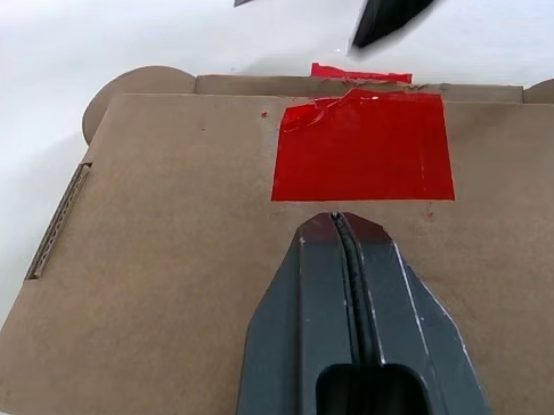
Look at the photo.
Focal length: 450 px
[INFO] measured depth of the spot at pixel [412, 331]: 0.060 meters
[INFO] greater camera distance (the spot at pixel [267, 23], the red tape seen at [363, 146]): the spot at pixel [267, 23]
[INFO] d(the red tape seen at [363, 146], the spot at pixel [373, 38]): 0.038 meters
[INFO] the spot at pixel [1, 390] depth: 0.097 meters
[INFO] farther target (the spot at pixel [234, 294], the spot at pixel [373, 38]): the spot at pixel [373, 38]
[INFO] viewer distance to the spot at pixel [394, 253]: 0.074 meters
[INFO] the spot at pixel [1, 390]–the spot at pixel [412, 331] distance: 0.086 meters
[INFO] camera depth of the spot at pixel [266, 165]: 0.120 meters
